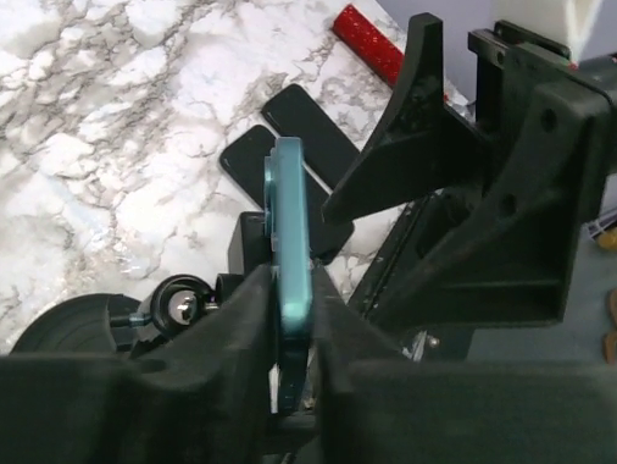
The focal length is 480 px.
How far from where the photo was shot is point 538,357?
57.6cm

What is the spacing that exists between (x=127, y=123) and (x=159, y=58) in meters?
0.09

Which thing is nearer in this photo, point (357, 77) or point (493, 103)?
point (493, 103)

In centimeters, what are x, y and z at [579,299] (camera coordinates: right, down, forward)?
(39.5, 9.8, 68.9)

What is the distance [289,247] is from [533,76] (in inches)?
4.68

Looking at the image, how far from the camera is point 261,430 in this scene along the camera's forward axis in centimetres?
11.4

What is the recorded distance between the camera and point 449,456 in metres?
0.03

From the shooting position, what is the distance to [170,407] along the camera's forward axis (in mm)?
45

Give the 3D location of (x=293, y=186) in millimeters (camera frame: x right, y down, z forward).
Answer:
(-5, -15, 152)

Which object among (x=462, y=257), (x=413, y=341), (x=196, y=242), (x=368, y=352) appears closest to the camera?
(x=368, y=352)

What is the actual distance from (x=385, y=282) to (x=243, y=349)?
42.3cm

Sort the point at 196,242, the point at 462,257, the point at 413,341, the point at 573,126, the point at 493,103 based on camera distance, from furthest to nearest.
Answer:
the point at 413,341
the point at 196,242
the point at 493,103
the point at 462,257
the point at 573,126

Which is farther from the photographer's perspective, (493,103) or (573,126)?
(493,103)

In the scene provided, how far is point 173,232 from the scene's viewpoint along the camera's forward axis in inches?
15.25

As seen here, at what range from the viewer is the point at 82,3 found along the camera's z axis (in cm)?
42.9

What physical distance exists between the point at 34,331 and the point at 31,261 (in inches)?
2.10

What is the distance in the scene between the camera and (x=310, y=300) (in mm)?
124

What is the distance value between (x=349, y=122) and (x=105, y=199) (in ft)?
1.02

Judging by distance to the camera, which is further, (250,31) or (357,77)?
(357,77)

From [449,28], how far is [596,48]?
0.21 m

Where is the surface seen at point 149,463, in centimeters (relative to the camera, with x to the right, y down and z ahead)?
(-1.6, 2.3, 4.8)

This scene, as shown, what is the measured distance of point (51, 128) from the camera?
36.6cm

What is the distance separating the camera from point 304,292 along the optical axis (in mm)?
128
